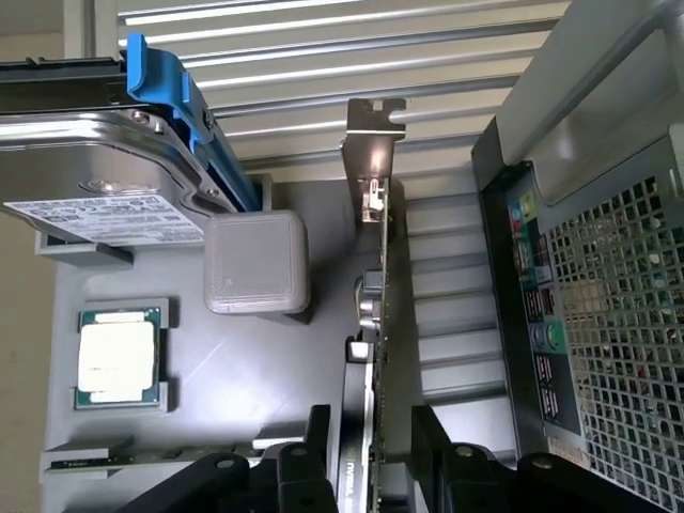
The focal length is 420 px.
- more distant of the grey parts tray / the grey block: the grey parts tray
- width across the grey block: 2.8 centimetres
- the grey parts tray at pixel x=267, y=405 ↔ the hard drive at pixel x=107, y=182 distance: 15.1 centimetres
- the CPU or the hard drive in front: the hard drive
